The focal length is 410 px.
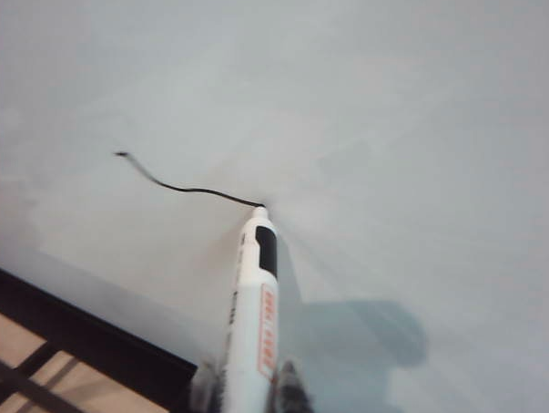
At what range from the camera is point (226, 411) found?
0.086 metres

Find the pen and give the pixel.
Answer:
(252, 320)

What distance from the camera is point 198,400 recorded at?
0.272 ft

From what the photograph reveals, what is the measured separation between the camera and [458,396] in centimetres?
21.9

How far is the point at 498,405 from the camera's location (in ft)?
0.680

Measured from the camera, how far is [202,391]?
3.35 inches
